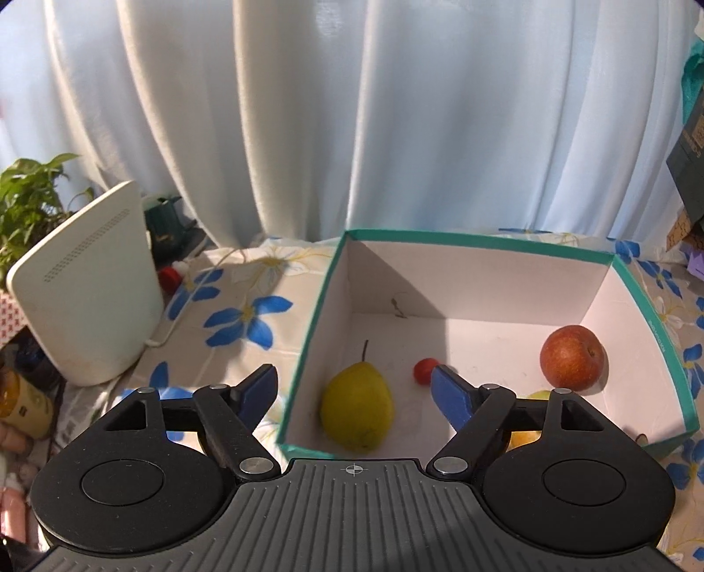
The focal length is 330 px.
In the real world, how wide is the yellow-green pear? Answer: 0.057 metres
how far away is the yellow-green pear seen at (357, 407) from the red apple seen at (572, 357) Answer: 0.193 metres
